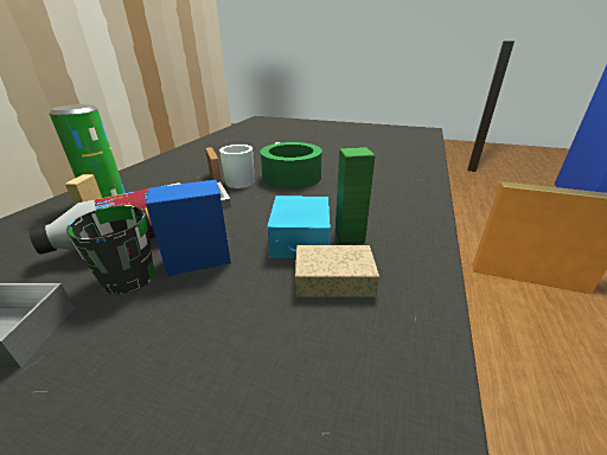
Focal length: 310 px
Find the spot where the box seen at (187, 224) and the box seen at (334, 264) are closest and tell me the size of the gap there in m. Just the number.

0.071

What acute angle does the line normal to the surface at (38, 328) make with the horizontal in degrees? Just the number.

0

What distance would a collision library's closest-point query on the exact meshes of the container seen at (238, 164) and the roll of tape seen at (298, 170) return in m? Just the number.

0.013

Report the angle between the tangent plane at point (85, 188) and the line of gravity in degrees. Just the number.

0

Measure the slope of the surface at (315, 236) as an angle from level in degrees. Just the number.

90

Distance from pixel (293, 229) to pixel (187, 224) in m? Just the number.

0.102

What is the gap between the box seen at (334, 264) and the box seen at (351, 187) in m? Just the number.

0.037

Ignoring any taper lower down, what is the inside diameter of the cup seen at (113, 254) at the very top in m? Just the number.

0.059

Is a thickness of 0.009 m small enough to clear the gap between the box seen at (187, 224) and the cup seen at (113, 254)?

No

